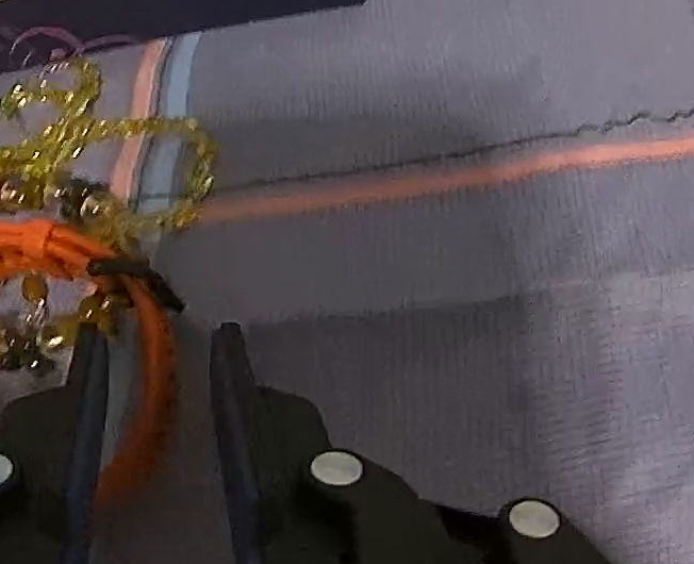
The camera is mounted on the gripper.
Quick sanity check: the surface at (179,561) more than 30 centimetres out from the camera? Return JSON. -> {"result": false}
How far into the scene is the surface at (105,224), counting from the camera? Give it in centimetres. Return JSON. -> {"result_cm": 15.0}
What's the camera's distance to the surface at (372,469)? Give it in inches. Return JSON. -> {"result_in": 3.3}
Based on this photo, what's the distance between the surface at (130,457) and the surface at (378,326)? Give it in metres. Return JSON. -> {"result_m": 0.054}
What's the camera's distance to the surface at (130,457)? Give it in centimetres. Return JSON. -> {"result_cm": 11.7}
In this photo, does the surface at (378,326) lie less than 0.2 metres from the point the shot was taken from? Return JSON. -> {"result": true}
